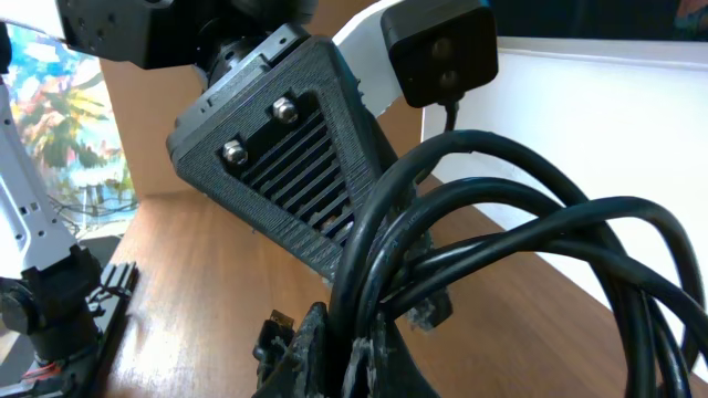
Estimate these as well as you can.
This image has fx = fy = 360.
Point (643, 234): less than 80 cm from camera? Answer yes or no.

Yes.

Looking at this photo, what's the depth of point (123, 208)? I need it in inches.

Approximately 99.6 in.

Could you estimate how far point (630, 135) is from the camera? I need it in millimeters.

Approximately 513 mm.

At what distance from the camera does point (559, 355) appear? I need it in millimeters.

Approximately 488 mm.

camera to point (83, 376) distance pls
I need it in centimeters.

Approximately 43.1 cm.

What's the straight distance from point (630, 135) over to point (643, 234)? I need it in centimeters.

Approximately 14.4 cm.

